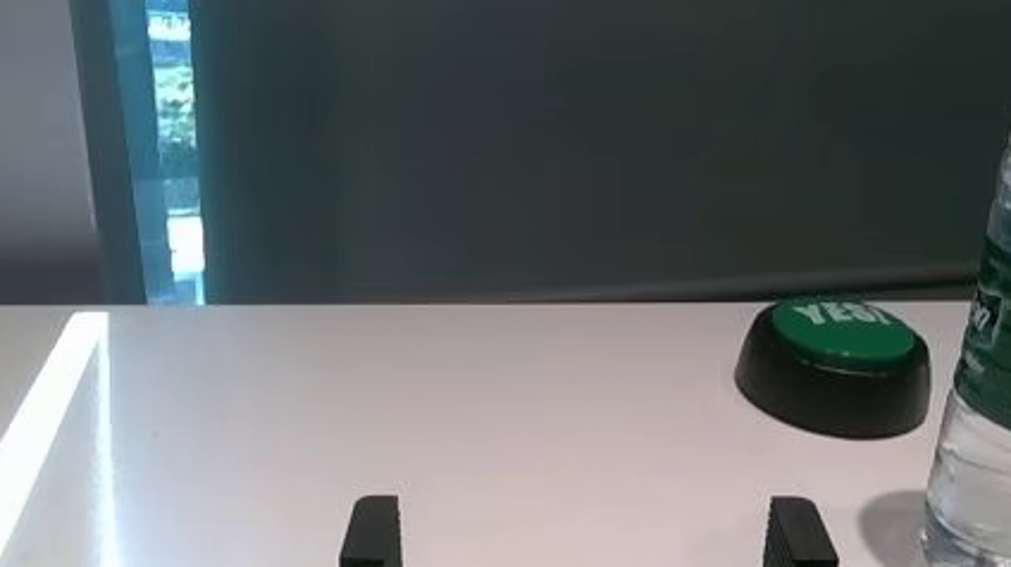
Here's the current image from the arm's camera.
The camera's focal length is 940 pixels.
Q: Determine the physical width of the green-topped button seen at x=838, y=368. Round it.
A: 8 cm or so.
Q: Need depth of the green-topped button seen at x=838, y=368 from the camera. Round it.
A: It's about 40 cm away.
